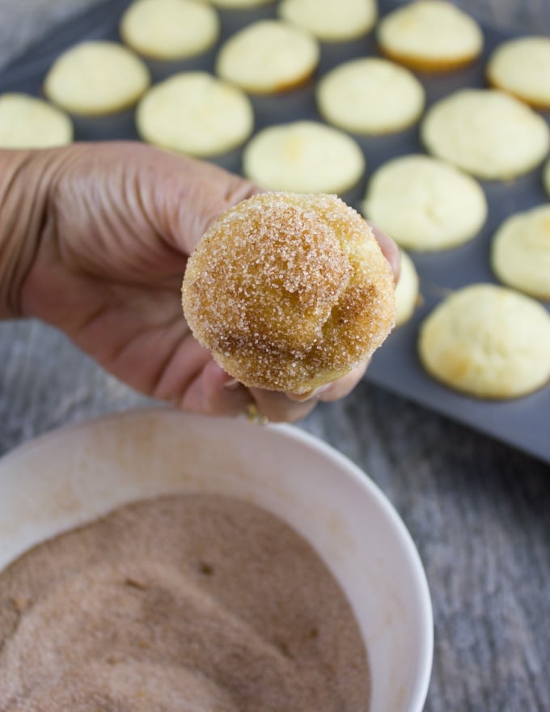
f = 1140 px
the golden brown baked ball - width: 0.047 meters
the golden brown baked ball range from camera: 0.246 meters
